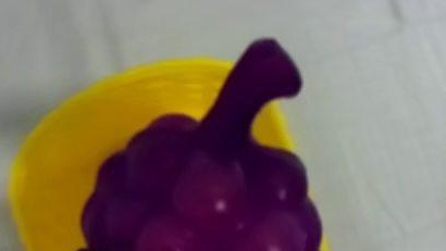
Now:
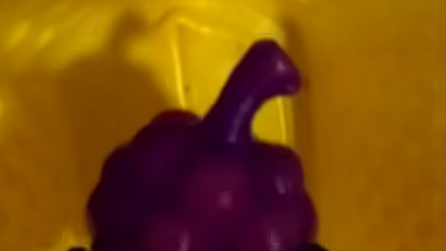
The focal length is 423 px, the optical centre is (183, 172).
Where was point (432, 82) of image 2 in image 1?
[266, 128]
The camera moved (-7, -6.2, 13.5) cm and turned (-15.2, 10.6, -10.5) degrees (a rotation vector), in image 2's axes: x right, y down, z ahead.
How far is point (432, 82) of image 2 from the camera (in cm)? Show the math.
In image 1: (266, 128)
Lens distortion: too large to triangulate
Depth by eye: about 12.5 cm
